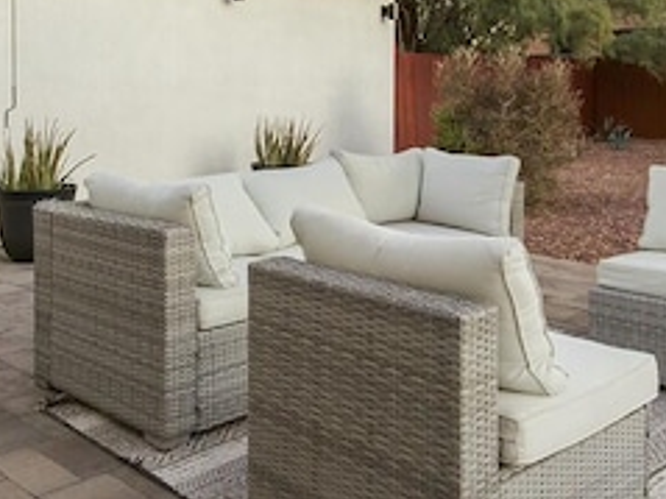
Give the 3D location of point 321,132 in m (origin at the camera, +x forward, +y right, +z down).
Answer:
(8.53, -0.13, -1.20)

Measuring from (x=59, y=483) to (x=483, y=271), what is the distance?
145 cm

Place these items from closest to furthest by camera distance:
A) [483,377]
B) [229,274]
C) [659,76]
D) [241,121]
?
[483,377] < [229,274] < [241,121] < [659,76]

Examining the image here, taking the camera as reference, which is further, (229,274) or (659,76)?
(659,76)

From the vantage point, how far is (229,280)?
3.07 metres

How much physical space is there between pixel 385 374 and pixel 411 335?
124mm

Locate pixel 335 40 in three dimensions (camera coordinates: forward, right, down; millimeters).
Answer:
(8567, 20, -2157)

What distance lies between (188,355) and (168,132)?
449cm

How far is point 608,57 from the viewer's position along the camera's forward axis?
15.7m

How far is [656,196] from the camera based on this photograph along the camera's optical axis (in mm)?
4153

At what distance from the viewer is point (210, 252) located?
3.00 meters

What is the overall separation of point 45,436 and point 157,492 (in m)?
0.56

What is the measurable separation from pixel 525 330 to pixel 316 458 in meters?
0.59

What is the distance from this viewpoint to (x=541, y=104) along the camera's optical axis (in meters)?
7.75

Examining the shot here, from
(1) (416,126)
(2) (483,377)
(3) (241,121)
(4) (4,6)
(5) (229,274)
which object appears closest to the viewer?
(2) (483,377)

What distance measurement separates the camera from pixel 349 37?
344 inches

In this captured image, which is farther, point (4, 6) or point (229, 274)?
point (4, 6)

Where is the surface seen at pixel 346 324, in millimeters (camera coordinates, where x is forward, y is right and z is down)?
(2038, 24, 166)

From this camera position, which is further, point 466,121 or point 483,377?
point 466,121

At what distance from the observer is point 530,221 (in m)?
7.65

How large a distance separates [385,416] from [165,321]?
1023 millimetres

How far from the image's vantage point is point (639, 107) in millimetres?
16749

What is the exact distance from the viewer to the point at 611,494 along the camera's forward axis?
2388 millimetres
